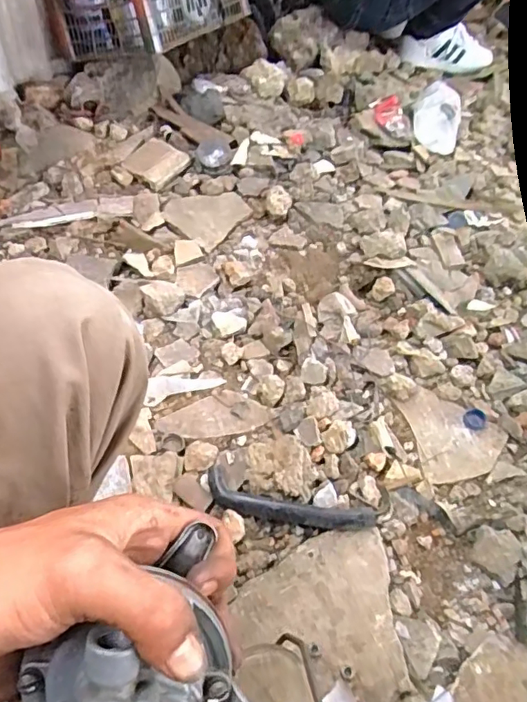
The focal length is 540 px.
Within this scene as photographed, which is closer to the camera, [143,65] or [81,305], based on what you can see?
[81,305]

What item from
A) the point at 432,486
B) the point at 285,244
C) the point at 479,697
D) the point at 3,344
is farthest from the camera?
the point at 285,244

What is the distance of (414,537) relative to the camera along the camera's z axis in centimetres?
66.5

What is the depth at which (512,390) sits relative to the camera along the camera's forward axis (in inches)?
30.61

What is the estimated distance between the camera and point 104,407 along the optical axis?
272 millimetres

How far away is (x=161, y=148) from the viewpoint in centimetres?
99.2

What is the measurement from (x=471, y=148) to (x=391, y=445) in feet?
2.387

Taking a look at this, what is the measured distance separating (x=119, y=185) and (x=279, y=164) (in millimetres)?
297

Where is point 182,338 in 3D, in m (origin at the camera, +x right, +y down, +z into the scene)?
(-0.120, -0.018, 0.800)

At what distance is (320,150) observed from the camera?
104.4 centimetres

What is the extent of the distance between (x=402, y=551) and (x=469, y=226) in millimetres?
593

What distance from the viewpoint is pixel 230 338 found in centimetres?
79.7

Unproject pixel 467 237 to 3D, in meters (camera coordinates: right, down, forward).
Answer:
(0.359, -0.200, 0.950)

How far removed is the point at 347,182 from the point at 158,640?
96.2cm

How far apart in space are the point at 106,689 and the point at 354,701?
442mm

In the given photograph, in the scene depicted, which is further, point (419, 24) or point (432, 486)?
point (419, 24)

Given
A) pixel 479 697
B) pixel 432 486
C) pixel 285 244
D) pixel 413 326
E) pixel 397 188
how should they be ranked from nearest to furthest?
1. pixel 479 697
2. pixel 432 486
3. pixel 413 326
4. pixel 285 244
5. pixel 397 188

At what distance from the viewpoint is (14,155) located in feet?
3.117

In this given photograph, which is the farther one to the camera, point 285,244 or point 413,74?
point 413,74

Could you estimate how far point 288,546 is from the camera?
641 millimetres

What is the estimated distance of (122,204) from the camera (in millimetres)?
918

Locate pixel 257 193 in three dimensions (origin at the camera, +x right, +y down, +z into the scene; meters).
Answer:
(-0.011, -0.284, 0.978)

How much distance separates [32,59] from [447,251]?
0.882 metres
